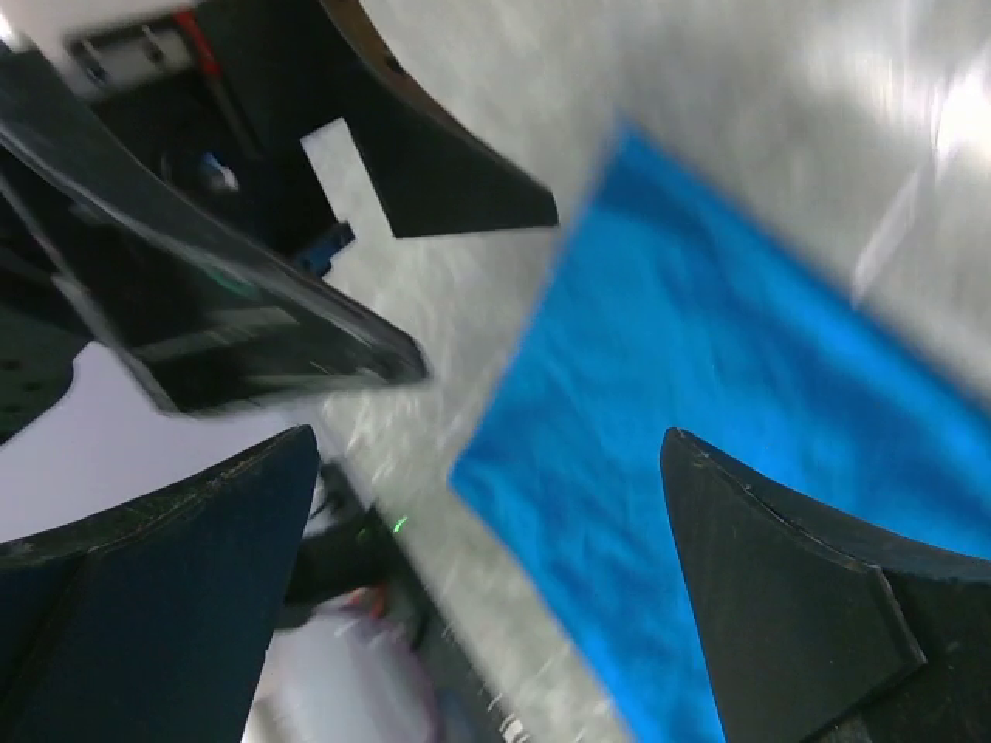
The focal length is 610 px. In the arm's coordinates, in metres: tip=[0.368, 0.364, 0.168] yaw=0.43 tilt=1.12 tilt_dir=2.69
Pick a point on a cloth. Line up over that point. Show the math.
Cloth: pixel (678, 318)
Where the gripper would land: (800, 391)
Offset right in the picture ≈ -0.057 m
Offset up in the picture ≈ 0.027 m
Picture right, in the arm's axes = (cos(yaw), sin(yaw)) = (cos(0.43), sin(0.43)) = (0.909, 0.417)
Picture up, in the arm's axes = (-sin(yaw), cos(yaw)) = (-0.417, 0.909)
Move = offset right × picture right + offset up × picture up = -0.057 × (0.909, 0.417) + 0.027 × (-0.417, 0.909) = (-0.063, 0.001) m
Goal = tip + move = (0.368, 0.364) + (-0.063, 0.001) = (0.305, 0.365) m
Length of the move = √((-0.063)² + 0.001²) = 0.063 m
Lined up already (within 0.02 m)? 0.063 ≥ 0.02, so no
